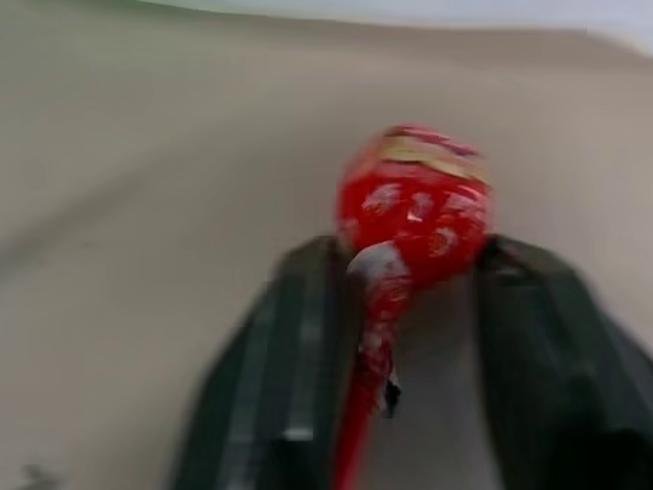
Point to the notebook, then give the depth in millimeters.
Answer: There isn't a notebook in this view.
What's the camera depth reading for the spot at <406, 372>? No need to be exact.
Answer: about 90 mm
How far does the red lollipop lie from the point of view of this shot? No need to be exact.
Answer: about 87 mm
